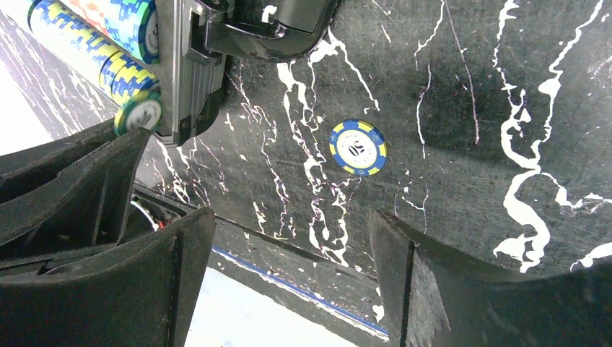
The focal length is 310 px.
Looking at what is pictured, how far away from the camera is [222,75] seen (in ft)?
0.718

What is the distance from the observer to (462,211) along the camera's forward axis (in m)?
0.189

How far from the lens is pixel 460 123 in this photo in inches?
6.35

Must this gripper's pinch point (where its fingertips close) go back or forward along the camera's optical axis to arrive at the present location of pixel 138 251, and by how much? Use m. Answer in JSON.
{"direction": "back", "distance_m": 0.060}

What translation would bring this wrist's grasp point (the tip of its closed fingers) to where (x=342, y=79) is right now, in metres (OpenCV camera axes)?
(0.029, -0.075, 0.035)

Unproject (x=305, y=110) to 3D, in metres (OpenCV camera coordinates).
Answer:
(-0.001, -0.045, 0.212)

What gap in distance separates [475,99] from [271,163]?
0.160 m

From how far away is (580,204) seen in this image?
15.1 centimetres

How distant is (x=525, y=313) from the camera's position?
1.97 inches

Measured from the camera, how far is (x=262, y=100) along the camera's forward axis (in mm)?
230

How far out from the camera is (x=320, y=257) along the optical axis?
1.012ft

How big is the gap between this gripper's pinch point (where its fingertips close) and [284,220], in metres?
0.153

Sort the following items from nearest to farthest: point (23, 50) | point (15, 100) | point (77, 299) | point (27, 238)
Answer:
point (77, 299) → point (27, 238) → point (23, 50) → point (15, 100)

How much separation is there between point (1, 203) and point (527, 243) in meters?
0.281

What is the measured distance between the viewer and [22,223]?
0.140 metres

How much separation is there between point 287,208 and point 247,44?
157 mm

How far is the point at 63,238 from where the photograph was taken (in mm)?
174

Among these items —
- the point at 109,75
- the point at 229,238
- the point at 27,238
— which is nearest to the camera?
the point at 27,238

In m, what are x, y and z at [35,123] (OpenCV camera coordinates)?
(-0.510, -0.099, 0.581)

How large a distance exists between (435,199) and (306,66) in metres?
0.115

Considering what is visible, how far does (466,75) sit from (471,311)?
0.123 m

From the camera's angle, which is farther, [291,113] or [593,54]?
[291,113]

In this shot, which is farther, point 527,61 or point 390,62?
point 390,62

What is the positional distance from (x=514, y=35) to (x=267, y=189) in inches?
8.36

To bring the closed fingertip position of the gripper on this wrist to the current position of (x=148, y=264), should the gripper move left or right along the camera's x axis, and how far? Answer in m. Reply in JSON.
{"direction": "left", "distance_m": 0.036}

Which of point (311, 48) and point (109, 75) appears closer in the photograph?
point (311, 48)

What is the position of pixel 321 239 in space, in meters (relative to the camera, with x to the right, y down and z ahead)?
(0.014, 0.057, 0.284)
